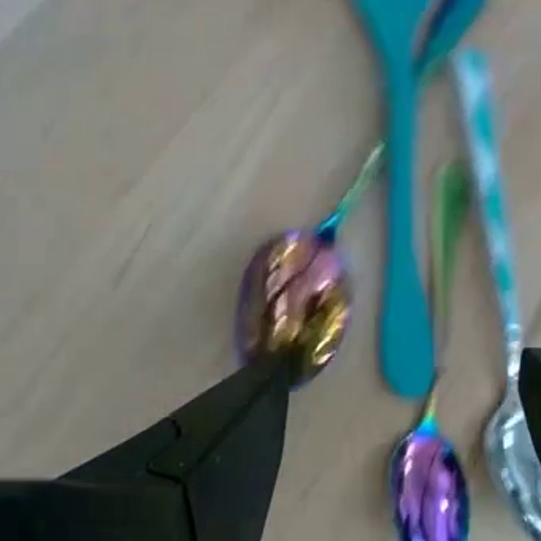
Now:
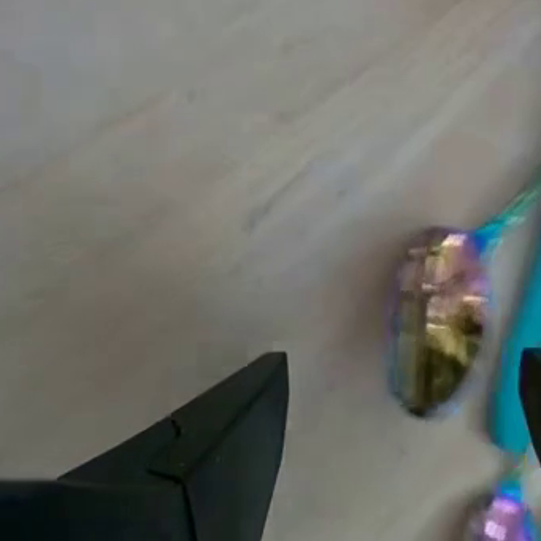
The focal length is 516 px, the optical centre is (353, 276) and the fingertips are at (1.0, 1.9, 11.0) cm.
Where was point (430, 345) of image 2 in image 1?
[284, 337]
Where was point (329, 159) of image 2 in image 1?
[170, 210]
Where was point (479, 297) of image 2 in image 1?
[335, 278]
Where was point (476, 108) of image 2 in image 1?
[293, 120]
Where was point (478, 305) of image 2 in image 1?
[336, 285]
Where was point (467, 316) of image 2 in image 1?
[325, 299]
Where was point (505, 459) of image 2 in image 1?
[415, 406]
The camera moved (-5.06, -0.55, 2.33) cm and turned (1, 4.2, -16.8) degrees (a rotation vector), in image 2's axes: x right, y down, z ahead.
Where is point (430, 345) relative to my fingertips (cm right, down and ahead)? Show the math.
Same point in image 1: (284, 337)
Lens distortion: small
With the camera's turn undone = (284, 337) rotated by (-1, -4.2, 16.8) degrees = (229, 318)
Shift in x = 229 − 430 = -201 px
Pixels from centre = 229 − 353 = -124 px
Depth = (focal length × move right − pixels from centre × move ahead) ÷ shift = (516 × (-5.06) − (-124) × 2.33) ÷ (-201) = (-2610.96 − (-288.92)) ÷ (-201) = -2322.04 ÷ (-201) = 11.6 cm
Right of the camera = (x − centre x) × depth ÷ focal length = (430 − 353) × 11.6 ÷ 516 = 1.7 cm
Down from the camera = (y − centre y) × depth ÷ focal length = (345 − 276) × 11.6 ÷ 516 = 1.6 cm
From the fingertips = (right, down, depth) − fingertips = (1.7, 1.6, 11.6) − (1.0, 1.9, 11.0) = (0.7, -0.3, 0.6) cm
If I closed now, would that point be between the fingertips? maybe
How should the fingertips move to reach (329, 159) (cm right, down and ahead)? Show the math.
Same point in image 1: (170, 210)
Lens distortion: small
With the camera's turn undone = (170, 210) rotated by (-1, -4.2, 16.8) degrees = (154, 160)
Shift in x = 154 − 329 = -175 px
Pixels from centre = 154 − 353 = -199 px
Depth = (focal length × move right − pixels from centre × move ahead) ÷ shift = (516 × (-5.06) − (-199) × 2.33) ÷ (-175) = (-2610.96 − (-463.67)) ÷ (-175) = -2147.29 ÷ (-175) = 12.3 cm
Right of the camera = (x − centre x) × depth ÷ focal length = (329 − 353) × 12.3 ÷ 516 = -0.6 cm
Down from the camera = (y − centre y) × depth ÷ focal length = (159 − 276) × 12.3 ÷ 516 = -2.8 cm
From the fingertips = (right, down, depth) − fingertips = (-0.6, -2.8, 12.3) − (1.0, 1.9, 11.0) = (-1.6, -4.7, 1.3) cm
If I closed now, would that point be between the fingertips? no
